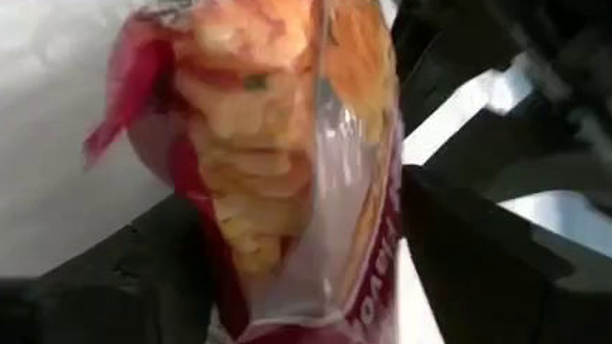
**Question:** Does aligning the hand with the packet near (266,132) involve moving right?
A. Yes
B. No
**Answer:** B.

